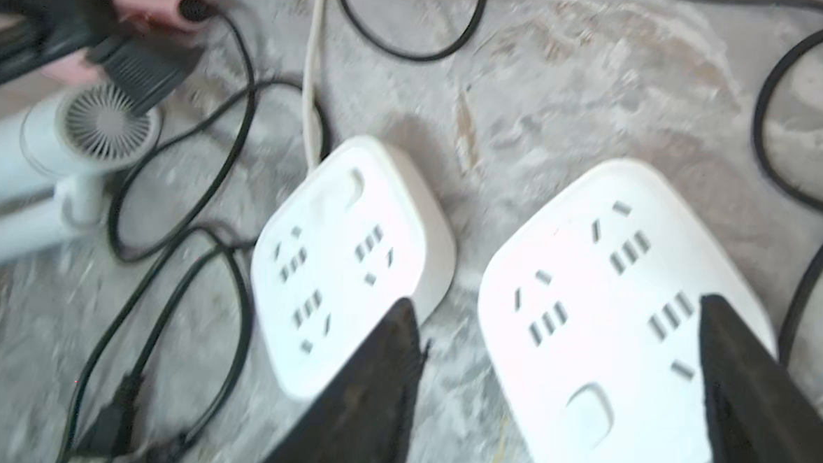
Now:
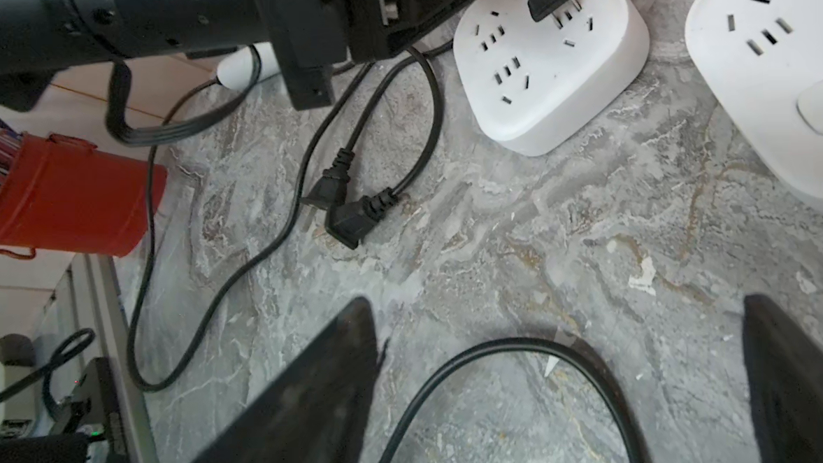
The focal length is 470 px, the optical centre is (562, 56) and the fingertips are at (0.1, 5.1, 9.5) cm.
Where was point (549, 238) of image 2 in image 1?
out of view
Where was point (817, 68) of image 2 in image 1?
[584, 369]
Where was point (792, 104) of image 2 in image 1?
[563, 406]
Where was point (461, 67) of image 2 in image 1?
[260, 298]
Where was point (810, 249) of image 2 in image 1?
out of view
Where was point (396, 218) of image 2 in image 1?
out of view
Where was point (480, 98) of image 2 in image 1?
[279, 342]
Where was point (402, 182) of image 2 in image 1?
[200, 420]
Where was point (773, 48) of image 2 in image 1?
[550, 338]
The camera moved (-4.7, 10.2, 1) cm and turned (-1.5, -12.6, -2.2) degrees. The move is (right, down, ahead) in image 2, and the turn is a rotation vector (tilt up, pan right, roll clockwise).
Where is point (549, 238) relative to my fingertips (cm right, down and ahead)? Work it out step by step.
Same point in image 1: out of view, so can't triangulate
Depth by eye ≈ 23.0 cm
Right of the camera ≈ -0.6 cm
Down from the camera ≈ 8.3 cm
From the fingertips = (right, down, depth) - fingertips = (-0.6, 8.3, 23.0) - (0.1, 5.1, 9.5) = (-0.7, 3.2, 13.5) cm
Between the fingers? no
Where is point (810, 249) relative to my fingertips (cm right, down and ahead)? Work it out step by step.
Same point in image 1: out of view, so can't triangulate
Depth by eye ≈ 17.0 cm
Right of the camera ≈ 9.0 cm
Down from the camera ≈ 6.5 cm
From the fingertips = (right, down, depth) - fingertips = (9.0, 6.5, 17.0) - (0.1, 5.1, 9.5) = (8.9, 1.4, 7.5) cm
Between the fingers? no
